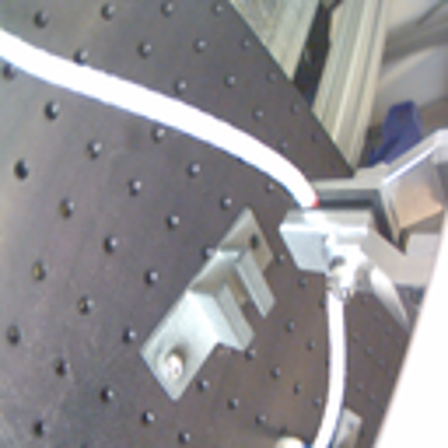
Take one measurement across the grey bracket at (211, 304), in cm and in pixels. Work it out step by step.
Real size ≈ 3.6 cm
Opposite edges: (190, 288), (251, 334)
Apparent size = √((251 − 190)² + (334 − 288)²) = 76 px
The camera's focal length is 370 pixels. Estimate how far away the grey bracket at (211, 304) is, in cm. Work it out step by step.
Distance = focal length × real size / apparent size = 370 × 3.6 / 76 = 17.5 cm
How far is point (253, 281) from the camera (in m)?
0.18
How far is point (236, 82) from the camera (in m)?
0.22
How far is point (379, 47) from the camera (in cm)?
34.5
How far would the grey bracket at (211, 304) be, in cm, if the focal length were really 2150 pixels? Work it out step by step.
Distance = focal length × real size / apparent size = 2150 × 3.6 / 76 = 101.8 cm
